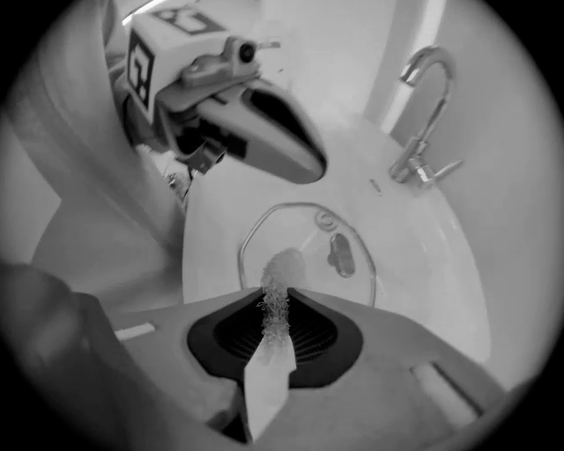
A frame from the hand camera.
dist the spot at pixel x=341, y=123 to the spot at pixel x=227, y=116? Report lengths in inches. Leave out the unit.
19.3

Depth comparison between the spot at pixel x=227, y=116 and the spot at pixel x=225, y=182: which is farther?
spot at pixel x=225, y=182

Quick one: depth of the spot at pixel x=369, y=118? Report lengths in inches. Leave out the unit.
13.4

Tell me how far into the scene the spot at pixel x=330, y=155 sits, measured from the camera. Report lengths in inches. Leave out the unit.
15.5

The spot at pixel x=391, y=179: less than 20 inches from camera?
Yes

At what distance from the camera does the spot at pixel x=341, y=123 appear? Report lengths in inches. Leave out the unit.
15.0

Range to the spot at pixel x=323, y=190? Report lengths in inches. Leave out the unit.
16.0

